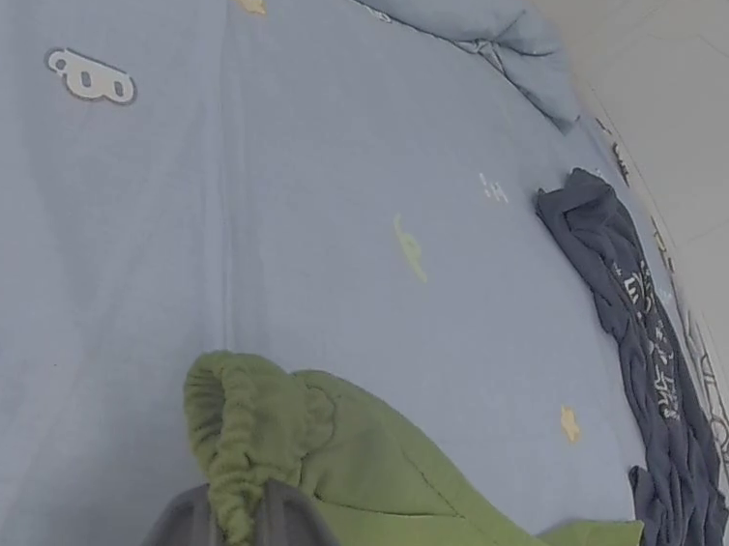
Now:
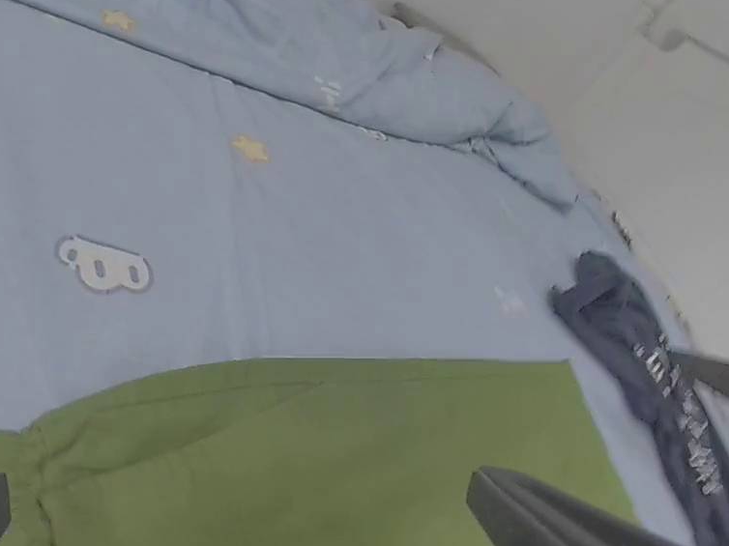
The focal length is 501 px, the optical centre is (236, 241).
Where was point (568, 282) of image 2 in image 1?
[554, 186]
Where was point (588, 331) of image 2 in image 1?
[567, 238]
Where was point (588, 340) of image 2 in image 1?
[566, 246]
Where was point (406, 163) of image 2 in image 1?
[408, 47]
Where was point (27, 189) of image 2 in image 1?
[25, 5]
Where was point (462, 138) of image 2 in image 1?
[469, 38]
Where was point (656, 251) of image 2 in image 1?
[652, 190]
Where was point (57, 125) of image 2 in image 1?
out of view
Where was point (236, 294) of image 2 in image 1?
[217, 122]
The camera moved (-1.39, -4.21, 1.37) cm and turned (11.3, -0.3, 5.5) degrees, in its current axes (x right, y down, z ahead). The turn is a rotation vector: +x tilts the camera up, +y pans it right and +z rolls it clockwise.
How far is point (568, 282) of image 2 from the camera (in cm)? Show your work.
Match in image 1: (554, 186)
Lens distortion: too large to triangulate
Estimated depth ≈ 59.9 cm
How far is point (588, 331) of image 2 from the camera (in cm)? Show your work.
Match in image 1: (567, 238)
Lens distortion: too large to triangulate
Estimated depth ≈ 50.1 cm
